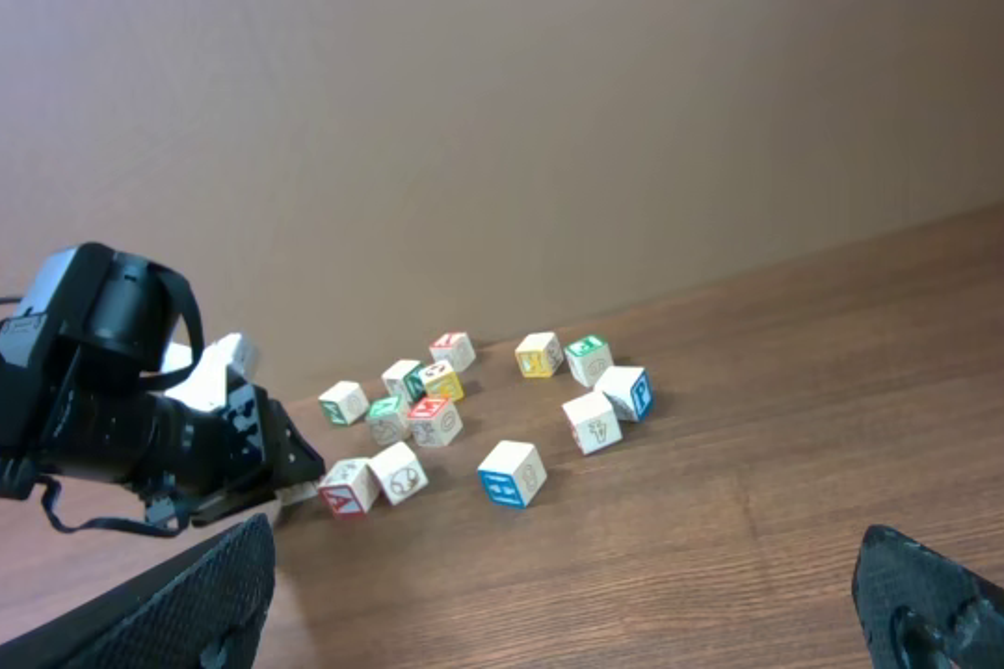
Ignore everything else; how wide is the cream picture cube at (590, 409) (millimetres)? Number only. 31
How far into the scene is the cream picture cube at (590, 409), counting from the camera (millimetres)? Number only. 423
